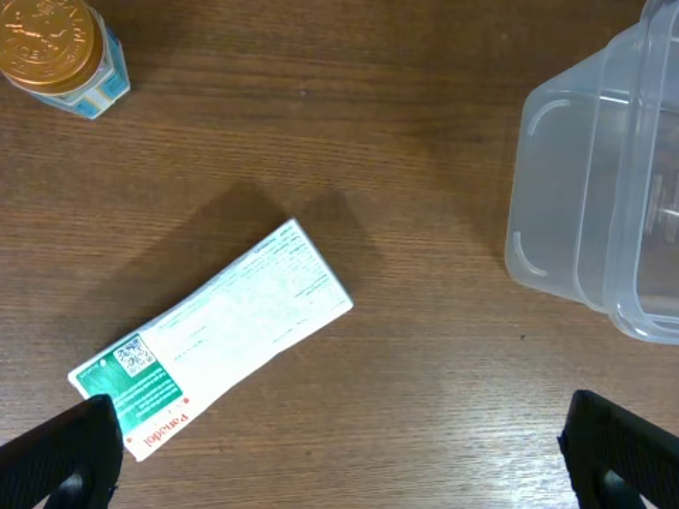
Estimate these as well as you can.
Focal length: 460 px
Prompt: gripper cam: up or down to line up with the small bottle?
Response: Up.

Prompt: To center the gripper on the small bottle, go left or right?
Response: Left.

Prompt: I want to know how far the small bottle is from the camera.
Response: 16.4 centimetres.

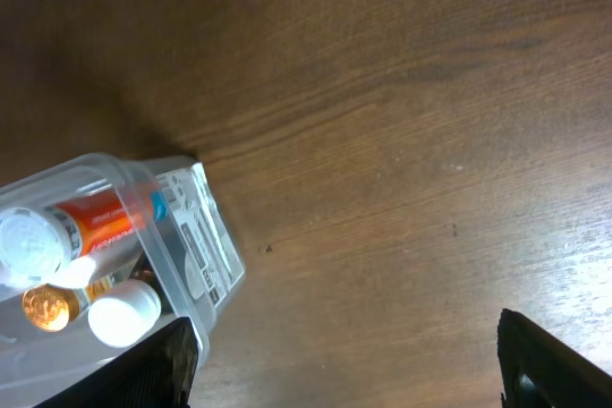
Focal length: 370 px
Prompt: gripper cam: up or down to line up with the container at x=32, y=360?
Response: Down.

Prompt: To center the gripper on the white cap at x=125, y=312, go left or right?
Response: Left.

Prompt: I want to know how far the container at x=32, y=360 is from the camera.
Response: 36.4 centimetres.

